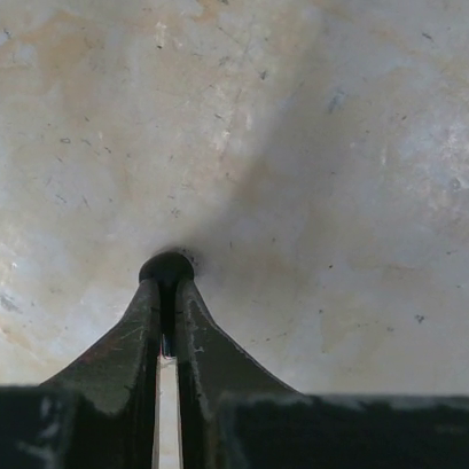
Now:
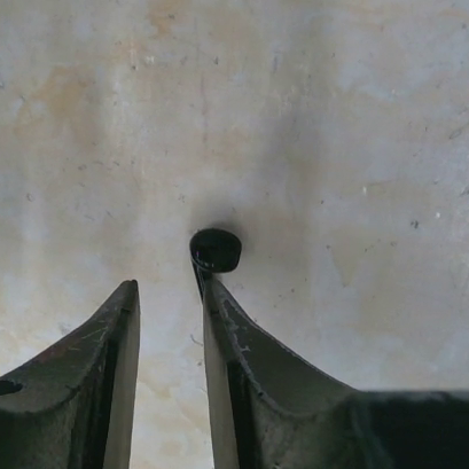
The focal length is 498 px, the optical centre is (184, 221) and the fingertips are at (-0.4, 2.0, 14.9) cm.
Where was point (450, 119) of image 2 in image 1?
out of view
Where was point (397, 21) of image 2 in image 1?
out of view
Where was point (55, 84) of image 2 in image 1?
[54, 31]
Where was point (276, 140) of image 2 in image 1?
[305, 189]
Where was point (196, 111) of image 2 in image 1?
[221, 125]
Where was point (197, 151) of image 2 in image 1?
[209, 169]
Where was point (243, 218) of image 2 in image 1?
[238, 255]
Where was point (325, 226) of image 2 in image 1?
[325, 290]
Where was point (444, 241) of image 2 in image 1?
[443, 343]
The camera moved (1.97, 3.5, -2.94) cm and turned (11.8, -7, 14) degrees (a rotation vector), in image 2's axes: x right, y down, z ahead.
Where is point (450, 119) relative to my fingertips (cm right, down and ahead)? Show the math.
In image 1: out of view, so can't triangulate
Depth ≈ 14.4 cm
Right of the camera = (x - centre x) · depth / focal length = (450 - 184) · 14.4 / 498 = 7.7 cm
Down from the camera = (y - centre y) · depth / focal length = (119 - 221) · 14.4 / 498 = -2.9 cm
Offset = (right, down, depth) - fingertips = (7.7, -2.9, 14.4) - (-0.4, 2.0, 14.9) = (8.1, -4.9, -0.5) cm
Between the fingers? no
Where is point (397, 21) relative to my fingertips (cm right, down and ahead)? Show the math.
In image 1: out of view, so can't triangulate
Depth ≈ 14.2 cm
Right of the camera = (x - centre x) · depth / focal length = (397 - 184) · 14.2 / 498 = 6.1 cm
Down from the camera = (y - centre y) · depth / focal length = (21 - 221) · 14.2 / 498 = -5.7 cm
Offset = (right, down, depth) - fingertips = (6.1, -5.7, 14.2) - (-0.4, 2.0, 14.9) = (6.5, -7.7, -0.7) cm
Between the fingers? no
